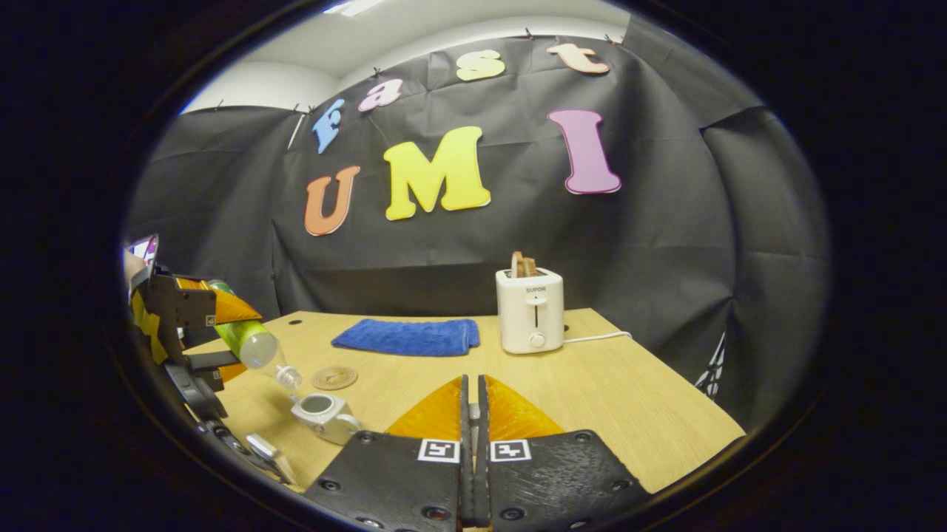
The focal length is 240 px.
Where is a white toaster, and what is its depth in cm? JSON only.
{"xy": [530, 307], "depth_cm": 41.3}
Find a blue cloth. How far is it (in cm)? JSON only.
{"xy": [435, 338], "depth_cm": 51.5}
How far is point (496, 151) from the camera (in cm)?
60.5
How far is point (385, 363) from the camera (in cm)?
42.6
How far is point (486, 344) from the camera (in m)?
0.502
